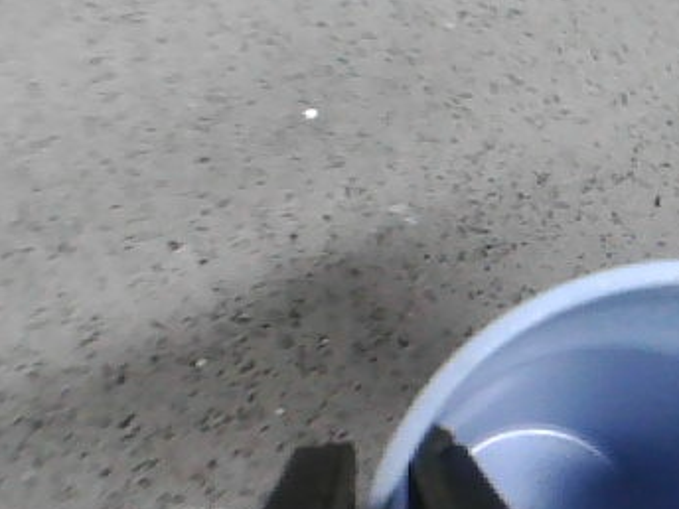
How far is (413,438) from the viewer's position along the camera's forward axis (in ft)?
0.354

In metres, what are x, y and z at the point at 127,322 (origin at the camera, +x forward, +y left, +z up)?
(0.251, 0.054, -0.018)

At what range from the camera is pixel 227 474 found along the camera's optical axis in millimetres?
243

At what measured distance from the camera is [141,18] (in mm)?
271

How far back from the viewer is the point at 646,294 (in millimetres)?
118

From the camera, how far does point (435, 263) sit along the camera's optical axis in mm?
260

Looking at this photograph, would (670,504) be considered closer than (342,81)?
Yes

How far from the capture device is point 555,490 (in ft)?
0.608

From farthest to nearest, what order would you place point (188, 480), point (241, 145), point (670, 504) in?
point (241, 145) → point (188, 480) → point (670, 504)

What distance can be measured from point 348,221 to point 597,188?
71mm

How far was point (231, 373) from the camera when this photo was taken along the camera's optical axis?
0.817 feet

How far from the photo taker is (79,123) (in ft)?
0.862

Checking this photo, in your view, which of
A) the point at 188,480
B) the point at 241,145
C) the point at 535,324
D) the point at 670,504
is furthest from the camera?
the point at 241,145

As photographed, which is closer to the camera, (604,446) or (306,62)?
(604,446)

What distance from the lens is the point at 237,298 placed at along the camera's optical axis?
254mm

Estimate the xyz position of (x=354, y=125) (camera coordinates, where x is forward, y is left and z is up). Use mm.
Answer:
(268, -4, 36)

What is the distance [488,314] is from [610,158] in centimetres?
5.8

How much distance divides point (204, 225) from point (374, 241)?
0.045 metres

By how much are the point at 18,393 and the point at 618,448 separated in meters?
0.148

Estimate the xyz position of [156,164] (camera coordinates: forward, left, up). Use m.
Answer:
(0.261, 0.049, 0.024)

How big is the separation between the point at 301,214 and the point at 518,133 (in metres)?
0.065

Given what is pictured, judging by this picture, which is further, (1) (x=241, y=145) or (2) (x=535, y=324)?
(1) (x=241, y=145)
